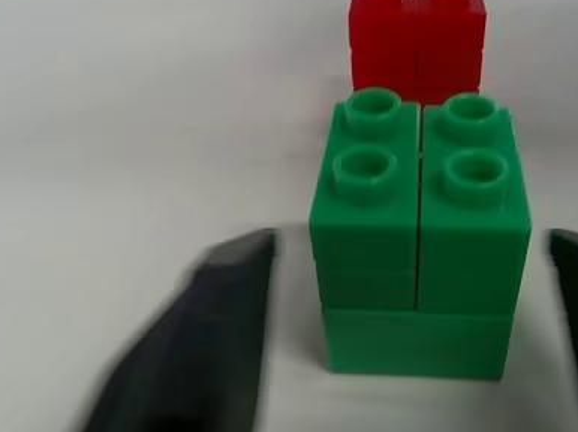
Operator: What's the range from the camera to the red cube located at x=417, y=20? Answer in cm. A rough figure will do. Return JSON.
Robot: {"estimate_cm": 13}
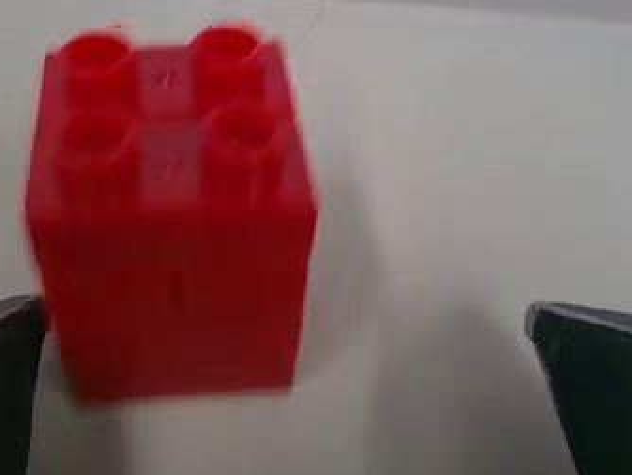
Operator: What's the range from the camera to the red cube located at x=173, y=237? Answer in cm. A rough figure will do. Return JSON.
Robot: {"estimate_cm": 8}
